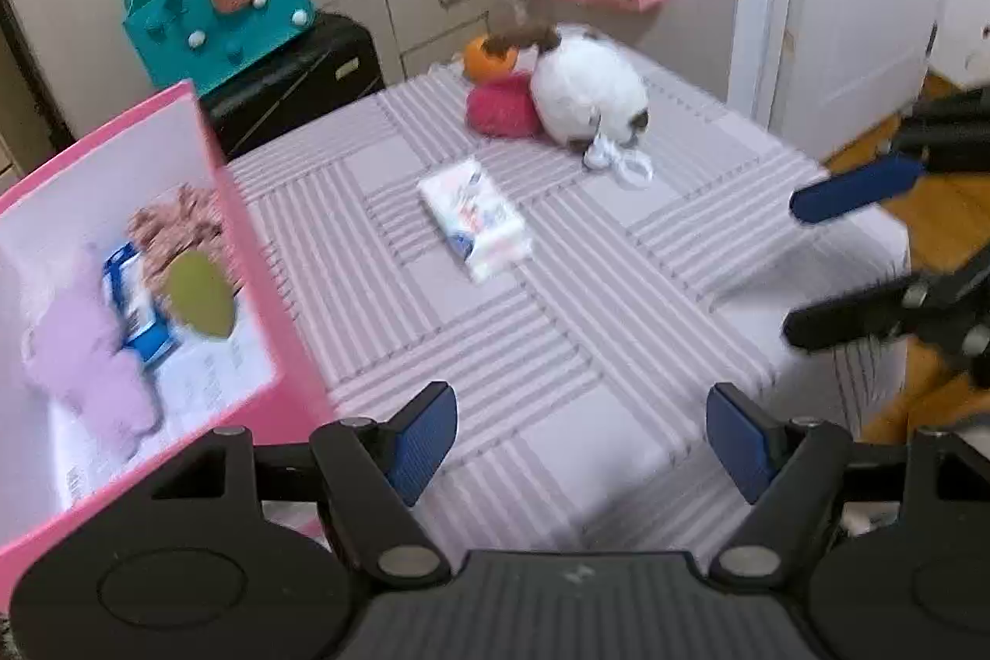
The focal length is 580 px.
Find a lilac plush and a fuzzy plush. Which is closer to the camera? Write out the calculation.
Lilac plush: at (87, 366), depth: about 24.0 cm
Fuzzy plush: at (584, 88), depth: about 37.2 cm
Depths: 24.0 < 37.2
Closer: lilac plush
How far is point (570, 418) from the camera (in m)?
0.28
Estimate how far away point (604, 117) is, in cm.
38.3
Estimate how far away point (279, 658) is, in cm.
4.0
